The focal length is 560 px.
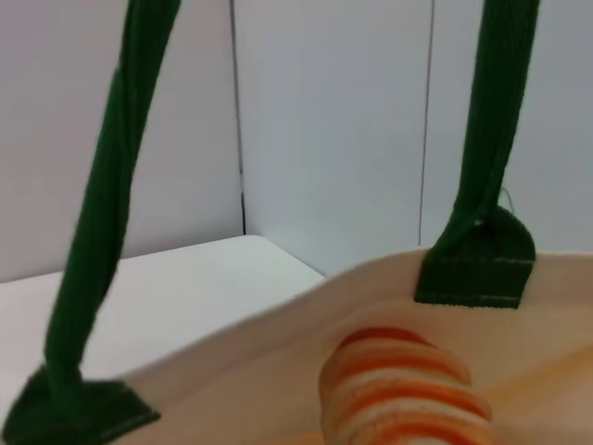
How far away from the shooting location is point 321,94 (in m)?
0.612

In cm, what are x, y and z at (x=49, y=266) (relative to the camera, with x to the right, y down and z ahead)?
(-31.9, 5.4, 71.3)

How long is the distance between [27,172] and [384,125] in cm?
42.7

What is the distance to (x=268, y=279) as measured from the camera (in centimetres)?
67.9

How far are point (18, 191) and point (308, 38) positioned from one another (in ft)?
1.260

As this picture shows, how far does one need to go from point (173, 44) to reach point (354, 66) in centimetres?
28.6

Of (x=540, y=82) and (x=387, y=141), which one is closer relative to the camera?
(x=540, y=82)

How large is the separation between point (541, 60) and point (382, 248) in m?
0.248

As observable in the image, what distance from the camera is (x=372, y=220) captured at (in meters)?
0.575

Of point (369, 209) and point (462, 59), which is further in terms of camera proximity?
point (369, 209)

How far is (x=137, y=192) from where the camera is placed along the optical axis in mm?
754

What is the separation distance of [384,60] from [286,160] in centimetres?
22.8

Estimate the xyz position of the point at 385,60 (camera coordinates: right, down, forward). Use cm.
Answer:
(7.5, -14.8, 51.2)

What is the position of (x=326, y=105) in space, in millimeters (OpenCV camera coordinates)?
(26, -128, 607)

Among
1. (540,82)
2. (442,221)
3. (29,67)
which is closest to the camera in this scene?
(540,82)

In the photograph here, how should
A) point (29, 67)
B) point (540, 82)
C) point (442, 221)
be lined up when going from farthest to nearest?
point (29, 67) → point (442, 221) → point (540, 82)

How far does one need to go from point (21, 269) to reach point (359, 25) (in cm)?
49.5

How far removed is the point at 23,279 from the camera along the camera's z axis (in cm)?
70.0

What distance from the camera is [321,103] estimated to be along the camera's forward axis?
61.6 centimetres

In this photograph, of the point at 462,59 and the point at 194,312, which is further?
the point at 194,312

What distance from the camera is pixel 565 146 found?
0.374 meters

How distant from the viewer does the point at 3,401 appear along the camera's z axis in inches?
17.89

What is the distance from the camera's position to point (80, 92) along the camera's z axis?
2.218 feet
